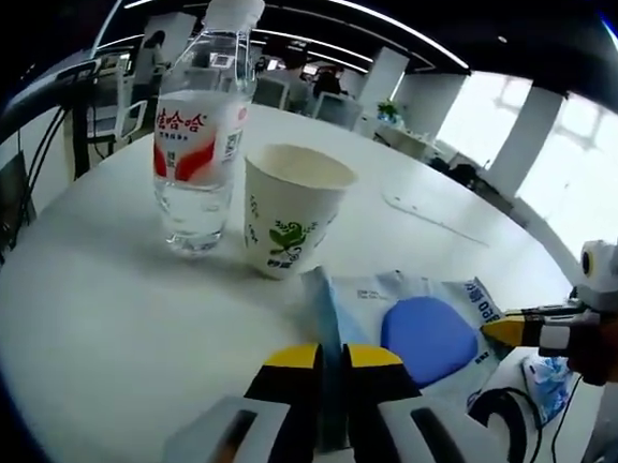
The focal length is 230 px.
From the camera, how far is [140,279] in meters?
0.125

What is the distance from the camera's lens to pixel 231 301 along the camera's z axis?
140 millimetres

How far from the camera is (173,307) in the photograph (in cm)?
12.1

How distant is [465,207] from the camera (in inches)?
22.42

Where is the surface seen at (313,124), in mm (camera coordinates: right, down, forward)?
(11, -362, 710)

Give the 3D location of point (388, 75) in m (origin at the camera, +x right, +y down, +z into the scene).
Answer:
(1.829, -3.846, 4.316)

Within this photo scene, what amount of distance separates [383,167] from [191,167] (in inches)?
19.94

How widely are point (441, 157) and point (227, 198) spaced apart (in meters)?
3.503

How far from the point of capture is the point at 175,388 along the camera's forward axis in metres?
0.083

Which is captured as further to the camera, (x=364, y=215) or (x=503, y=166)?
(x=503, y=166)

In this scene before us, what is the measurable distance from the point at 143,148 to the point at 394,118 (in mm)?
3333

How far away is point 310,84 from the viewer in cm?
179.3

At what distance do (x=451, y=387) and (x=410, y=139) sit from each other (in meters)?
3.836

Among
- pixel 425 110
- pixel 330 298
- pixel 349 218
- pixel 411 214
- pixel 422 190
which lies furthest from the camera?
pixel 425 110

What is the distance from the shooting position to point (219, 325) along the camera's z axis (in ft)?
0.405

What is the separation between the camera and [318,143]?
0.516m

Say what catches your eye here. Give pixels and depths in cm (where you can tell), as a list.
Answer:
- white table (99, 295)
- clear water bottle (199, 123)
- white paper cup (289, 208): 12.3 cm
- pale blue plastic packet (416, 327): 14.0 cm

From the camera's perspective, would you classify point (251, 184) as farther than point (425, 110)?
No
